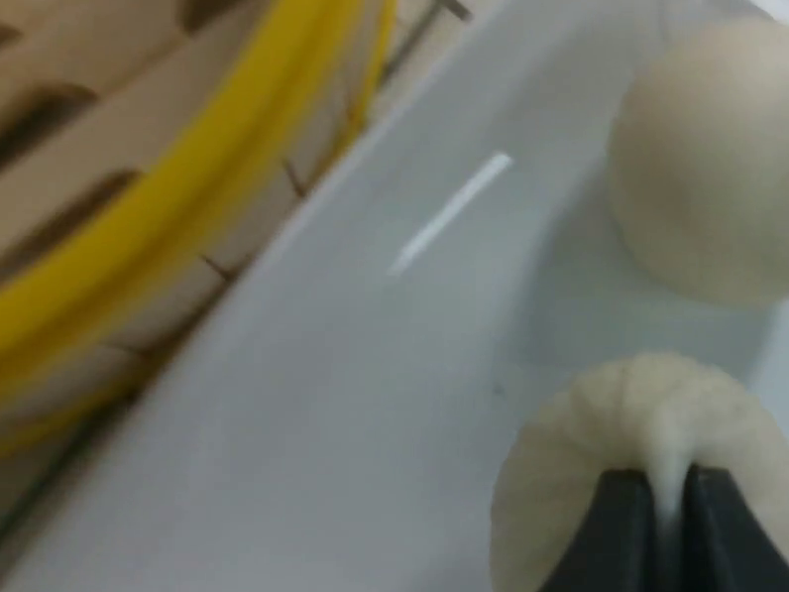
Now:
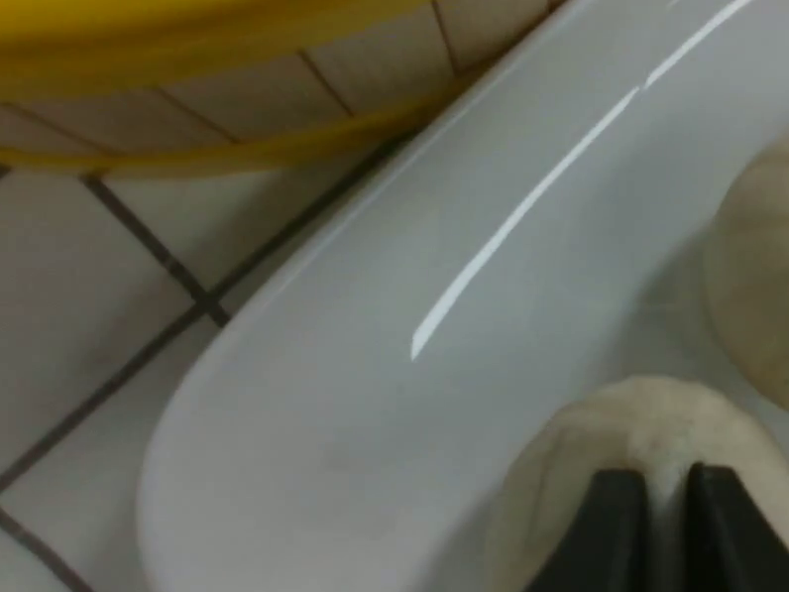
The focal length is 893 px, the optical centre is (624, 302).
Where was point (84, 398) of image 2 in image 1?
out of view
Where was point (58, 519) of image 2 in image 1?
out of view
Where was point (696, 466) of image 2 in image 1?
on the gripper
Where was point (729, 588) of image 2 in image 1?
on the gripper
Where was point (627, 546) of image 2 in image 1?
on the gripper
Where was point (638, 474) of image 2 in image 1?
on the gripper
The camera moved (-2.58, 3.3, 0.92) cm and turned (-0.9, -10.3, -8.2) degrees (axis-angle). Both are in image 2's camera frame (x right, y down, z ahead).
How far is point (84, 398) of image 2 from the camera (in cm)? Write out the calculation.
Match in image 1: out of view, so can't triangulate
Depth by eye ≈ 15.1 cm
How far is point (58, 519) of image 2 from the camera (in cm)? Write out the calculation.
Match in image 1: out of view, so can't triangulate
Depth by eye ≈ 15.0 cm
